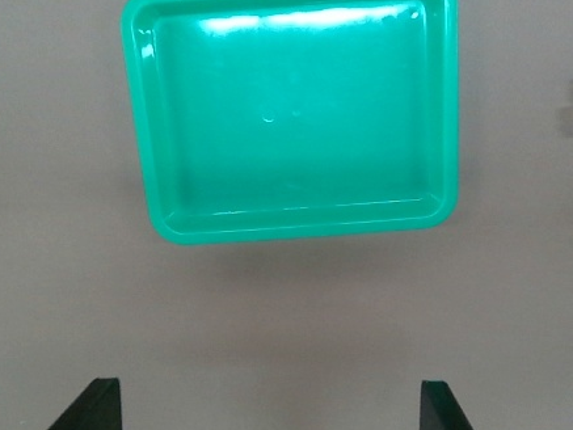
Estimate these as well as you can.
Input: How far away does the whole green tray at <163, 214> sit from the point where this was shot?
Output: 21.9 inches
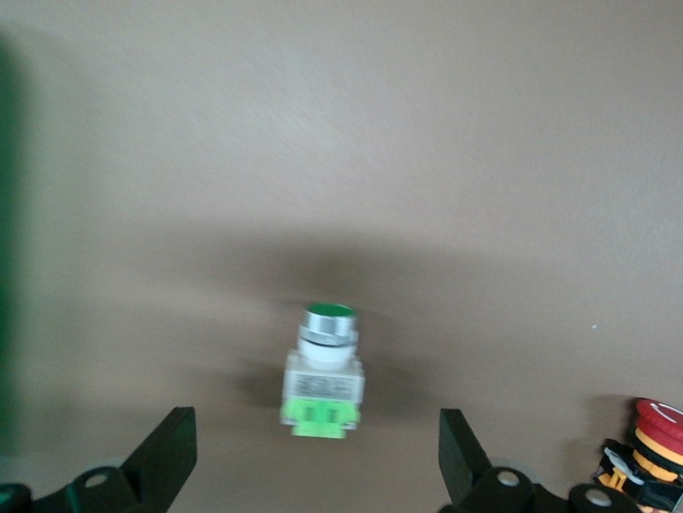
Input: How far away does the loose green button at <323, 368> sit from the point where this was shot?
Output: 8.4 inches
